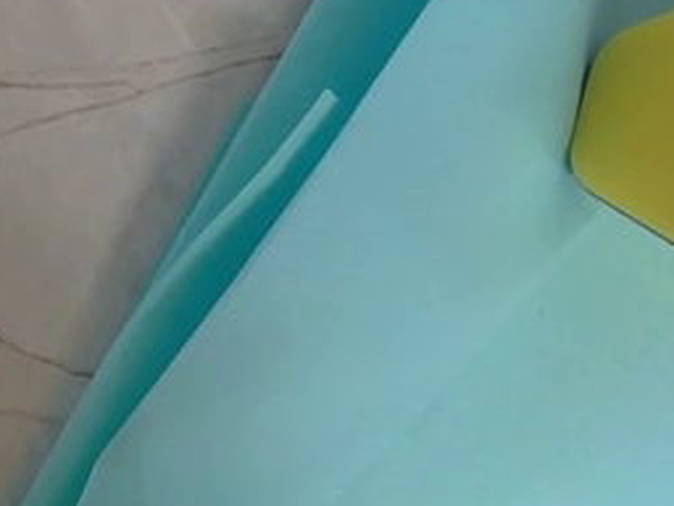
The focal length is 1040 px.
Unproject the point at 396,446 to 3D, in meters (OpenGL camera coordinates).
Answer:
(0.006, -0.020, -0.107)

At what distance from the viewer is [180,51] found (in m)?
0.09

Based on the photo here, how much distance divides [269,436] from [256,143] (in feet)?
0.09

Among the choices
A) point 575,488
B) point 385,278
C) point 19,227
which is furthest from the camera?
point 575,488

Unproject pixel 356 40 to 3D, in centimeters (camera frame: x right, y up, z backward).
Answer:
(0.1, 1.9, -9.5)

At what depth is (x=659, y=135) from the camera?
10.2cm

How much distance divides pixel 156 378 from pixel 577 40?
2.17 inches

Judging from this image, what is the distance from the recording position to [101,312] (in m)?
0.09

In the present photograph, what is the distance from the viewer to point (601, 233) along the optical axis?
11.9cm

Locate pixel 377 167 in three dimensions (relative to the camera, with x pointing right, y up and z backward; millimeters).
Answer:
(3, 8, -99)

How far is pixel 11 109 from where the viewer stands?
7.8 centimetres

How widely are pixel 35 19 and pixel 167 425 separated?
0.04 metres

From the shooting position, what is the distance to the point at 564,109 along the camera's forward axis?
0.11 meters

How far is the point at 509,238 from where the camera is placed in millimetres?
111

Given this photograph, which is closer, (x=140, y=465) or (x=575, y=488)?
(x=140, y=465)

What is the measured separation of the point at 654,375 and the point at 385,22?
5.9 centimetres

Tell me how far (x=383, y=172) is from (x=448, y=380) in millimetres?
24

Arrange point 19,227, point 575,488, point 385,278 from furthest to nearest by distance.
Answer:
point 575,488 > point 385,278 > point 19,227

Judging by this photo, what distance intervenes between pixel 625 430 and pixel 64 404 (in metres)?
0.07

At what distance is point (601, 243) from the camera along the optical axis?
11.9 cm

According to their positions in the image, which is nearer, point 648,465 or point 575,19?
point 575,19

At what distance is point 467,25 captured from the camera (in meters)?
0.10
